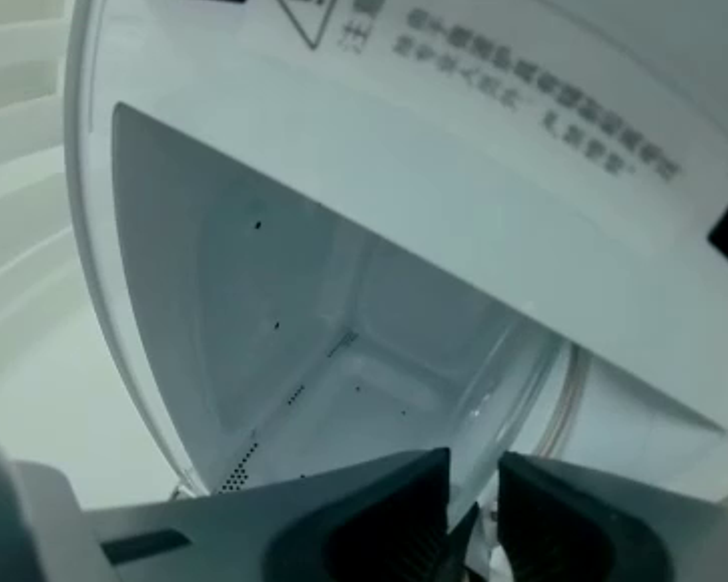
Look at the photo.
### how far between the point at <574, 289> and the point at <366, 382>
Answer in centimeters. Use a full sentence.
Between the point at <574, 289> and the point at <366, 382>, the distance is 36.3 centimetres.

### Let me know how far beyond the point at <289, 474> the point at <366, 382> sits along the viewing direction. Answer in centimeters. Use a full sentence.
Depth-wise, the point at <366, 382> exceeds the point at <289, 474> by 11.2 centimetres.

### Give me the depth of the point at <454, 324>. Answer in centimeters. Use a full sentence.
From the lens, the point at <454, 324> is about 33.0 centimetres away.

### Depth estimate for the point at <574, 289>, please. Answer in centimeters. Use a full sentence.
The distance between the lens and the point at <574, 289> is 4.2 centimetres.

